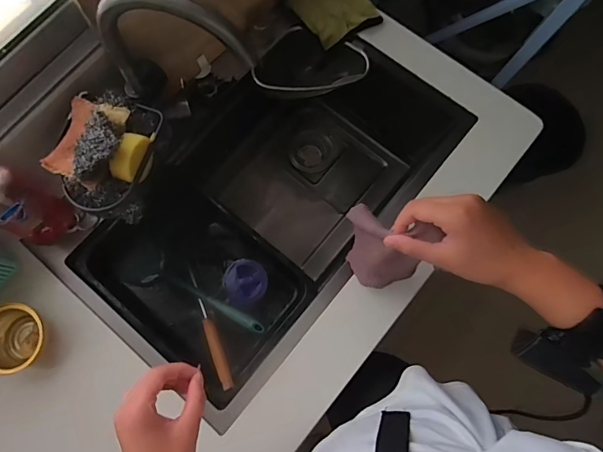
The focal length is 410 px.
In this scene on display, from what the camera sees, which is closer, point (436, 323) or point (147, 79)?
point (147, 79)

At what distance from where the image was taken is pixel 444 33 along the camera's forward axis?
0.985 meters

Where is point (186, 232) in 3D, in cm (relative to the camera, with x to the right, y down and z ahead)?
(-21.8, 1.2, 74.8)

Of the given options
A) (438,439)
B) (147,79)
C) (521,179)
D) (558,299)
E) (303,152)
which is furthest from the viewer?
(521,179)

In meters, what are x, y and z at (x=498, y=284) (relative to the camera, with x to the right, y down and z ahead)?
(0.181, 0.054, 0.397)

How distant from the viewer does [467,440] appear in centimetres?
42.2

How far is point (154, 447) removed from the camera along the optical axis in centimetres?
33.1

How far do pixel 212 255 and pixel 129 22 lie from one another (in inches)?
15.86

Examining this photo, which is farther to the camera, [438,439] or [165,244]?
[165,244]

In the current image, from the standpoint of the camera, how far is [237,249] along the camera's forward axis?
76.0 cm

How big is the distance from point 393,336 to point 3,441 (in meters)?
0.838

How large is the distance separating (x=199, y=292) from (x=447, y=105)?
550 millimetres

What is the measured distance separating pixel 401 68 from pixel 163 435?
69.9 centimetres

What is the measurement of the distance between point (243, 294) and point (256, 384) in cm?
16.3

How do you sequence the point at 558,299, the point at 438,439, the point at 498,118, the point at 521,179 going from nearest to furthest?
the point at 558,299
the point at 438,439
the point at 498,118
the point at 521,179

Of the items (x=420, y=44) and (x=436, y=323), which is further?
(x=436, y=323)

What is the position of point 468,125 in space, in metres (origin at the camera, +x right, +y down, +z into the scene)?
(0.287, -0.174, 0.737)

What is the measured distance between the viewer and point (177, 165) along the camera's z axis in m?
0.729

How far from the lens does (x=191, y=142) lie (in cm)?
72.6

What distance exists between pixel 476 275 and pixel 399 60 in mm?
501

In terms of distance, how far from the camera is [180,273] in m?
0.742

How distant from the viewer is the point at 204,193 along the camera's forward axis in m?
0.749

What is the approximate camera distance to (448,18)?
3.551 ft
